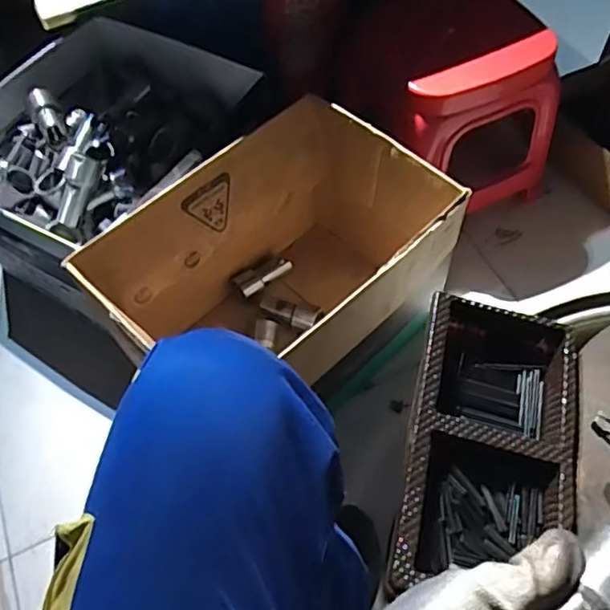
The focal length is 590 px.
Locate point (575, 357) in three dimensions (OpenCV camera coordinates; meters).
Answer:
(0.210, 0.041, 0.459)

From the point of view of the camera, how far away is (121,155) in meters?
0.785

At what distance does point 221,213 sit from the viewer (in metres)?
0.734

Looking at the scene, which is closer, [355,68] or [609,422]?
[609,422]

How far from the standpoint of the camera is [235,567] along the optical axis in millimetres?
322

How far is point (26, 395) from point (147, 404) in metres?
0.593

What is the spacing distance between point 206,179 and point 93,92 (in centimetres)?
28.2

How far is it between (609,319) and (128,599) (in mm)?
413

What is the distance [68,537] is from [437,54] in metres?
0.736

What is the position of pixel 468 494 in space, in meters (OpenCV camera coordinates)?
(0.116, 0.135, 0.419)

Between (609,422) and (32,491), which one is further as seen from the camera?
(32,491)

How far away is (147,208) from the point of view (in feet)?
2.140

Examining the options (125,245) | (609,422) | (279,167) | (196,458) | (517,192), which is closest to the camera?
(196,458)

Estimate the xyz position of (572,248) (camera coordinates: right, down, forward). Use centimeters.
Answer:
(42.6, -9.0, 93.9)

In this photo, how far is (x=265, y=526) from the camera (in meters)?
0.327

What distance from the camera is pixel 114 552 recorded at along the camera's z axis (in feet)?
1.067

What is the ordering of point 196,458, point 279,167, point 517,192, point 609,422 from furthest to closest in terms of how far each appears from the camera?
point 517,192 > point 279,167 > point 609,422 > point 196,458

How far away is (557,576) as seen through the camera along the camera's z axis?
0.848 ft

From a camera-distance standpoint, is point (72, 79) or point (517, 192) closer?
point (72, 79)

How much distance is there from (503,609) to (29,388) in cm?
77.5

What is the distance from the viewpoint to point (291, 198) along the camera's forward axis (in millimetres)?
807

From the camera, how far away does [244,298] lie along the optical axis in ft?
2.849

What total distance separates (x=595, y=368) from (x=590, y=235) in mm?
542
